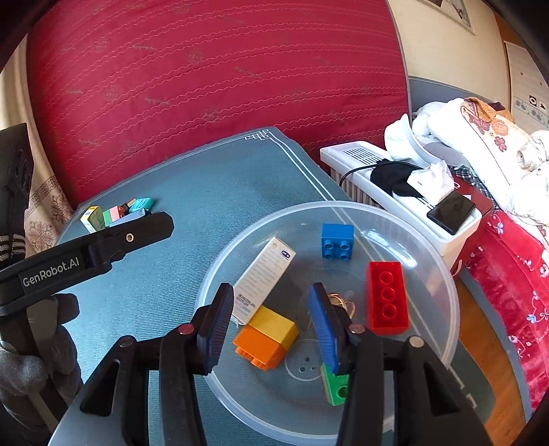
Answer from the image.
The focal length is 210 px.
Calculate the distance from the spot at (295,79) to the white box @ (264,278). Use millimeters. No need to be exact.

~732 mm.

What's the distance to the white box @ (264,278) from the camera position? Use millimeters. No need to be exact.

~164 mm.

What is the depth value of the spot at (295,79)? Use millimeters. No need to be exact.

~594 mm.

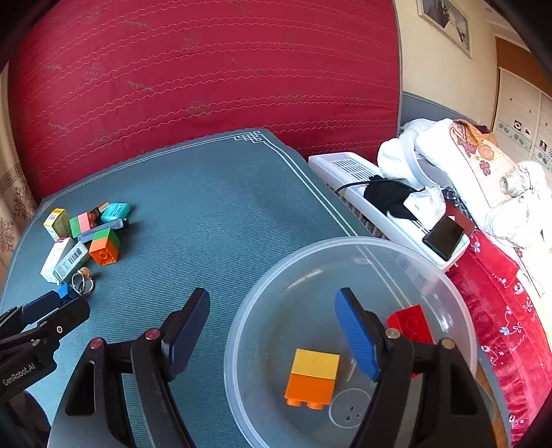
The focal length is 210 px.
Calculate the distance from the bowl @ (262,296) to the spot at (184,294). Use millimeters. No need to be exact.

~91 mm.

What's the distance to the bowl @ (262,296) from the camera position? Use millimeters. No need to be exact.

~166 mm.

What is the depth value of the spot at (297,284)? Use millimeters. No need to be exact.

~188 mm.

